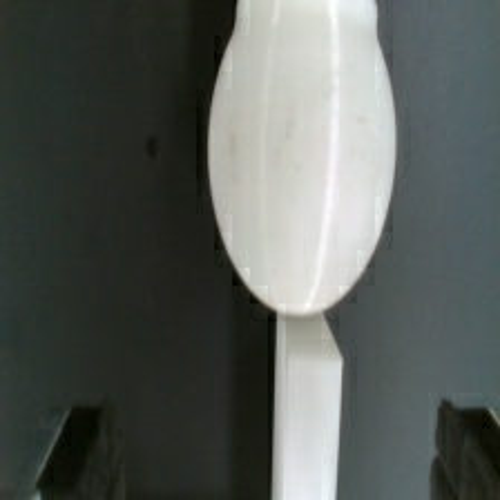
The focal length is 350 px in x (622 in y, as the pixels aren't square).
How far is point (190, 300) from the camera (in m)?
0.157
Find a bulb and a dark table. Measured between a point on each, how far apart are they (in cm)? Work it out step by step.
Bulb: pixel (309, 157), depth ~ 9.8 cm
Dark table: pixel (90, 224), depth ~ 15.0 cm
Offset across the image ~ 8.5 cm
Depth offset = 15.0 - 9.8 = 5.2 cm
Distance = sqrt(offset across the image**2 + depth offset**2) = sqrt(8.5**2 + 5.2**2) = 10.0 cm
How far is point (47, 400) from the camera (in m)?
0.158
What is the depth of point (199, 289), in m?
0.156
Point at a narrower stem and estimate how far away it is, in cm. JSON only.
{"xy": [306, 402], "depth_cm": 13.3}
